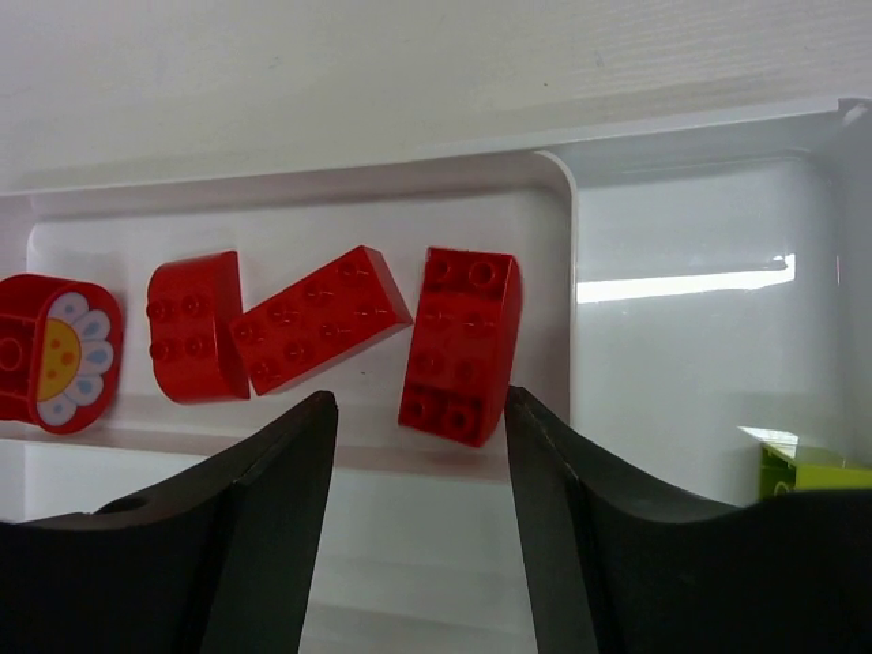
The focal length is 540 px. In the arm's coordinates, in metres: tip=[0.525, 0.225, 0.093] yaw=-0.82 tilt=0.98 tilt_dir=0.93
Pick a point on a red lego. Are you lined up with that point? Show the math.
Red lego: pixel (468, 319)
Going straight down, the gripper lands at: (449, 396)
Error right in the picture ≈ 0.007 m
Error up in the picture ≈ 0.025 m
Picture right, in the arm's axes = (cos(yaw), sin(yaw)) = (cos(-0.82), sin(-0.82)) = (0.682, -0.731)
Picture up, in the arm's axes = (-sin(yaw), cos(yaw)) = (0.731, 0.682)
Move = error right × picture right + error up × picture up = 0.007 × (0.682, -0.731) + 0.025 × (0.731, 0.682) = (0.023, 0.012) m
Target = tip + move = (0.525, 0.225) + (0.023, 0.012) = (0.548, 0.237) m
Distance to move = √(0.023² + 0.012²) = 0.026 m
Lined up (within 0.02 m)? 0.026 ≥ 0.02, so no
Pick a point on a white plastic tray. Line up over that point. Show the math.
White plastic tray: pixel (691, 248)
Going straight down, the gripper lands at: (449, 396)
Error right in the picture ≈ 0.081 m
Error up in the picture ≈ 0.049 m
Picture right, in the arm's axes = (cos(yaw), sin(yaw)) = (cos(-0.82), sin(-0.82)) = (0.682, -0.731)
Picture up, in the arm's axes = (-sin(yaw), cos(yaw)) = (0.731, 0.682)
Move = error right × picture right + error up × picture up = 0.081 × (0.682, -0.731) + 0.049 × (0.731, 0.682) = (0.091, -0.026) m
Target = tip + move = (0.525, 0.225) + (0.091, -0.026) = (0.616, 0.199) m
Distance to move = √(0.091² + (-0.026)²) = 0.095 m
Lined up already (within 0.02 m)? 0.095 ≥ 0.02, so no
